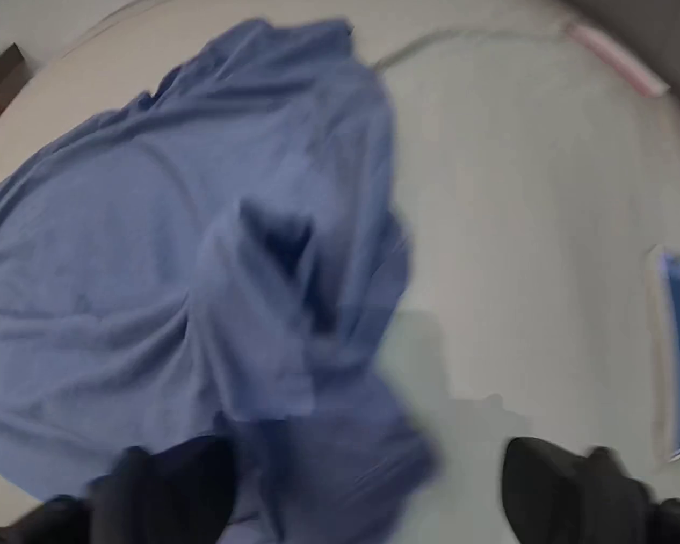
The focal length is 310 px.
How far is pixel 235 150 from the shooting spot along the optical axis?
0.900ft

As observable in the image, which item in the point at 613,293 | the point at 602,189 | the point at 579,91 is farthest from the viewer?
the point at 579,91

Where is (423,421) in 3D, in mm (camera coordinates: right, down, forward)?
(37, 68, 124)

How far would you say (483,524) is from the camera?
10.0 centimetres

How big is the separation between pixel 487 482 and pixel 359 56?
345 mm

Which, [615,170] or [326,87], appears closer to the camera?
[615,170]

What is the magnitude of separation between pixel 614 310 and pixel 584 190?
0.308 ft

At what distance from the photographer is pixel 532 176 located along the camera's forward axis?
0.178 meters

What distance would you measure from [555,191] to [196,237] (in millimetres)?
273

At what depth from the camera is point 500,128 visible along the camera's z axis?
0.200 metres

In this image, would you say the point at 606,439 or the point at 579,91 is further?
the point at 579,91

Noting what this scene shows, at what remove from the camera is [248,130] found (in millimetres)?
287

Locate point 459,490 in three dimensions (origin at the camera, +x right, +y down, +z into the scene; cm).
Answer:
(5.4, 10.0, 10.8)

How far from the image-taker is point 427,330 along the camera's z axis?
0.460 ft

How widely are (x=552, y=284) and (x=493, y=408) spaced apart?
0.263 ft

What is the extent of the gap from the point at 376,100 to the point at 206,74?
0.258m

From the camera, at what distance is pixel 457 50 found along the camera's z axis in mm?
260

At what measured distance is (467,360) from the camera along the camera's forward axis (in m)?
0.133

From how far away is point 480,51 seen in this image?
0.262 m

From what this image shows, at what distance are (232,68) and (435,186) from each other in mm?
329

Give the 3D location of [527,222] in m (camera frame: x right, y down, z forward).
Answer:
(0.114, -0.033, 0.163)

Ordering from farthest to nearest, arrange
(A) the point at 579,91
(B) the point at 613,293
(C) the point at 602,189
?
(A) the point at 579,91
(C) the point at 602,189
(B) the point at 613,293

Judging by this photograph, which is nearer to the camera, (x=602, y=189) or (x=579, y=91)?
(x=602, y=189)
